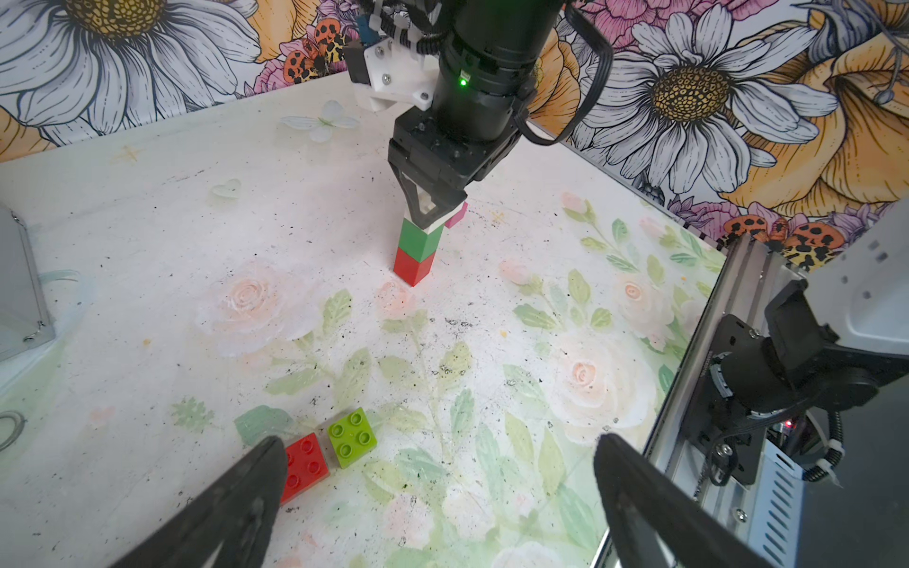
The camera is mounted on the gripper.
What's the range from the camera to the lime brick at (352, 437)?
A. 446 mm
B. 262 mm
Answer: B
How far does the TCP still need to travel forward to reach the level of the red brick at (304, 464)?
A. 34 mm
B. 96 mm
C. 57 mm
Answer: B
how do i move the hand so it points straight at the red brick at (304, 464), left/right and up/down
A. right by 108 mm, down by 146 mm
B. left by 108 mm, up by 146 mm
C. right by 108 mm, up by 146 mm
D. left by 108 mm, down by 146 mm
Answer: D
Looking down from my wrist, is the lime brick at (352, 437) off to my left?
A. No
B. Yes
Answer: B
